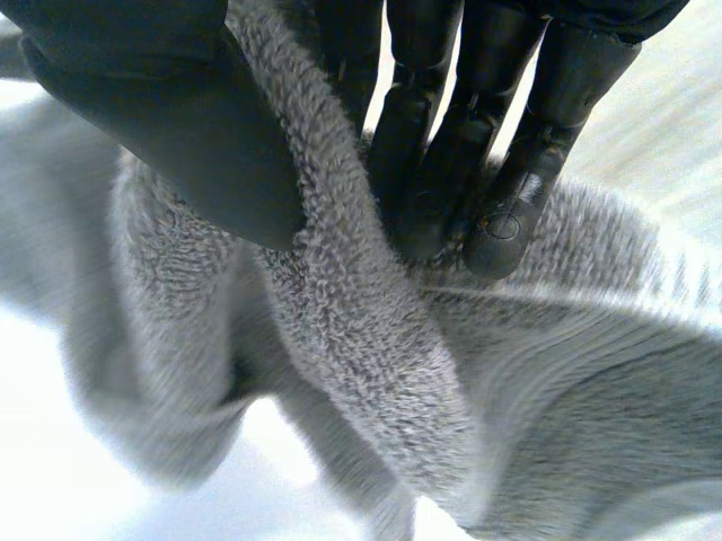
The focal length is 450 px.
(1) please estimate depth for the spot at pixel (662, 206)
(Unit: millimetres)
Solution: Approximately 552 mm.
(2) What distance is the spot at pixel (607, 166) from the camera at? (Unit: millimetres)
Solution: I'd estimate 591 mm.
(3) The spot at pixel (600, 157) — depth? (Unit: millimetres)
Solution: It's 597 mm away.
